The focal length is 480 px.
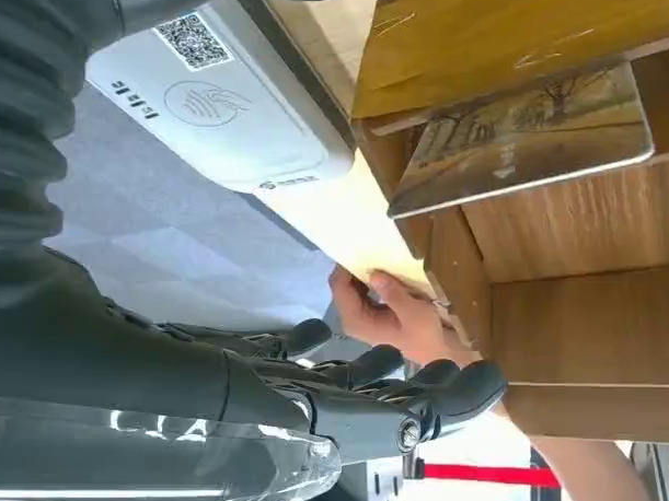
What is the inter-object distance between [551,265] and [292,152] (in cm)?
13.3

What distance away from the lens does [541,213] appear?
7.72 inches

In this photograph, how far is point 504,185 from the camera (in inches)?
3.54

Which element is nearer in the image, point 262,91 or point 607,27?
point 607,27

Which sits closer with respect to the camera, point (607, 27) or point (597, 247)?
point (607, 27)

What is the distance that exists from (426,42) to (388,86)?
0.063 ft

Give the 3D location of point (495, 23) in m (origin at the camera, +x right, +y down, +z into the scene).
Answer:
(0.048, -0.068, 0.136)

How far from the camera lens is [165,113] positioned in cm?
22.1

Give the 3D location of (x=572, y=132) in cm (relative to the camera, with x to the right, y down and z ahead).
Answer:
(4.9, -2.4, 9.3)

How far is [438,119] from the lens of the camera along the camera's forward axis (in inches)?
5.34

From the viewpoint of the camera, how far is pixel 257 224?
2095 mm

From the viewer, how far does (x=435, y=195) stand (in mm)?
101

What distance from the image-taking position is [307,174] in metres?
0.25

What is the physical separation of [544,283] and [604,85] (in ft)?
0.44

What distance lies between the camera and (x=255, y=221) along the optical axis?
2.07m

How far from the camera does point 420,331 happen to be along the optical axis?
1.460 ft

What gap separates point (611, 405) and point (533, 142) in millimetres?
160

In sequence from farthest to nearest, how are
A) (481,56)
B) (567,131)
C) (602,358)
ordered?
1. (602,358)
2. (481,56)
3. (567,131)

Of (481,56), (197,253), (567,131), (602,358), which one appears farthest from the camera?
(197,253)

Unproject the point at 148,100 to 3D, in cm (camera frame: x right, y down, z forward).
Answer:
(-8.1, -6.6, 21.6)

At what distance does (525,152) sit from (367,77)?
0.252 ft

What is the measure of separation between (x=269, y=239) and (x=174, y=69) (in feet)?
6.60

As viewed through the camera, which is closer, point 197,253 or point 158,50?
point 158,50
